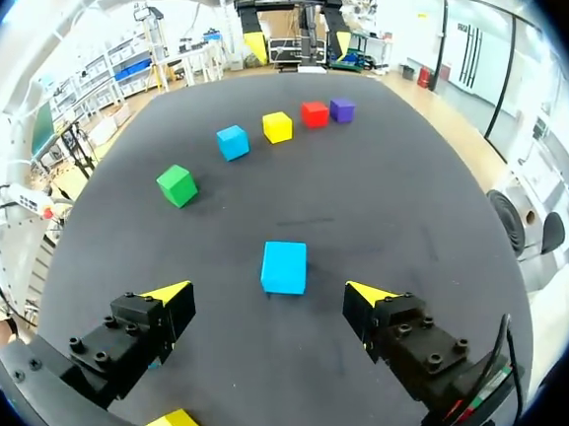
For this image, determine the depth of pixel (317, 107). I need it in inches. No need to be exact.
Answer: Looks like 11 in.
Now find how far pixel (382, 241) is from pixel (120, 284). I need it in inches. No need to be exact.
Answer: 10 in or so.
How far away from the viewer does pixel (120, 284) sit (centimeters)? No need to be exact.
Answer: The depth is 15 cm.
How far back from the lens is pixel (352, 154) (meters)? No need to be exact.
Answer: Close to 0.26 m.
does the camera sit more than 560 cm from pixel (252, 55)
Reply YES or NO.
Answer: NO.
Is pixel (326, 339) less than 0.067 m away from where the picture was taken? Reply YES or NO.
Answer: NO.
